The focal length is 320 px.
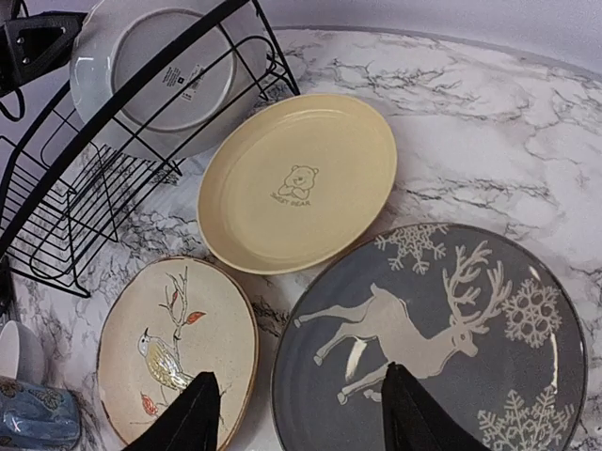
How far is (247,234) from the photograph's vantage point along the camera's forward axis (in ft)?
0.996

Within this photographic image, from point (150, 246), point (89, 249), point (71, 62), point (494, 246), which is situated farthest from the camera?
point (89, 249)

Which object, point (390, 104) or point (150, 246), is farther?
point (150, 246)

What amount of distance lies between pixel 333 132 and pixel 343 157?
0.035 metres

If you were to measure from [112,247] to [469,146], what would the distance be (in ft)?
1.455

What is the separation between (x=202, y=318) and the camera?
10.74 inches

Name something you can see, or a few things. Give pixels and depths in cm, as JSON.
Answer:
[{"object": "cream bird plate", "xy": [180, 349], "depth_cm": 26.5}, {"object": "grey reindeer plate", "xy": [433, 339], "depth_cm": 19.3}, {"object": "pale yellow plate", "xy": [296, 183], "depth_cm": 30.7}]

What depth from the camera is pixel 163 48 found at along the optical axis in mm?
242

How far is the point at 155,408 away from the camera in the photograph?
0.810ft

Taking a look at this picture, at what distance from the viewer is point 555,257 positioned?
18.5 cm

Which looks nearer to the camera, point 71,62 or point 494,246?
point 494,246

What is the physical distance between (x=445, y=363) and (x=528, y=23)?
37.4 centimetres

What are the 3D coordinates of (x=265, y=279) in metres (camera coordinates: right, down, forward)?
(-0.024, 0.049, 0.277)

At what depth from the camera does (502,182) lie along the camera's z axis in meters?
0.228

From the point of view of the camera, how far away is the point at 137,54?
0.822 feet

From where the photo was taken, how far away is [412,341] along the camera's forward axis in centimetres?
19.8

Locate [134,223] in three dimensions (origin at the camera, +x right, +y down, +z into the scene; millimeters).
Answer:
(-212, 0, 398)

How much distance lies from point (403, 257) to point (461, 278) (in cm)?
4.5
